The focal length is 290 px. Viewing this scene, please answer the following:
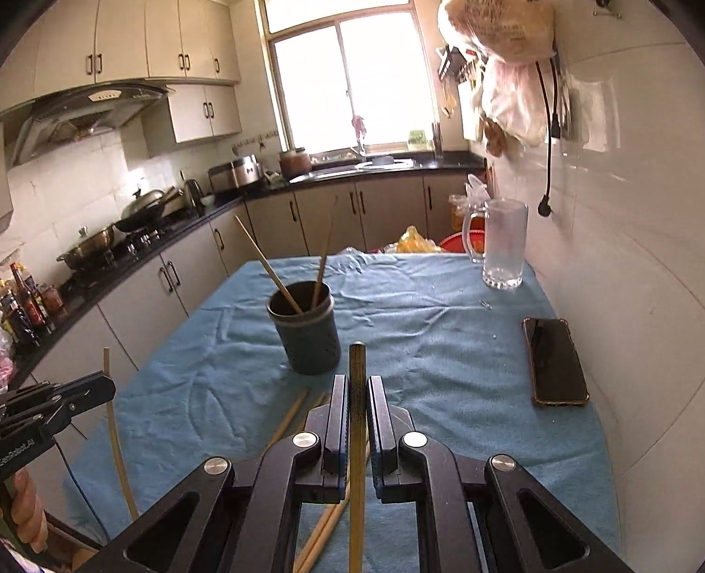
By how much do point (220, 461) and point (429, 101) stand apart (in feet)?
6.953

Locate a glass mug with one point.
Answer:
(502, 244)

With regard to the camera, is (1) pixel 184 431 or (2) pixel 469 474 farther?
(1) pixel 184 431

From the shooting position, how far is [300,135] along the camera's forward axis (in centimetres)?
201.3

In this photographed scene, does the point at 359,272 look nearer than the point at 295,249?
Yes

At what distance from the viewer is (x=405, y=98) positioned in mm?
1693

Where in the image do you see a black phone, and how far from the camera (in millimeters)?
(555, 360), 295 millimeters

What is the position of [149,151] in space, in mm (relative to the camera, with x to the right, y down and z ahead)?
(-1331, -928, 1376)

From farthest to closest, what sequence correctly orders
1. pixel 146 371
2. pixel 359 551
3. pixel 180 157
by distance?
pixel 180 157 → pixel 146 371 → pixel 359 551

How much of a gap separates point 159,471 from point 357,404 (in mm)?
319

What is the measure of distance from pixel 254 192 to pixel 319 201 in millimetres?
475

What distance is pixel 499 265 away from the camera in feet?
1.533

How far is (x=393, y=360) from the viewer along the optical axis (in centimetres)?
36.8

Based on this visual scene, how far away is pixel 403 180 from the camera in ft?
4.670

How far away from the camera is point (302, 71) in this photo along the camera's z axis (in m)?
1.723

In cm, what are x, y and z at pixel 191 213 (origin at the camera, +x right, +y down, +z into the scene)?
(-103.1, -48.7, 158.6)

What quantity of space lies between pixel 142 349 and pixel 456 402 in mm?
1196

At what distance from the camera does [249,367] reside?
391mm

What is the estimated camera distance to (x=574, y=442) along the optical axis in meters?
0.200
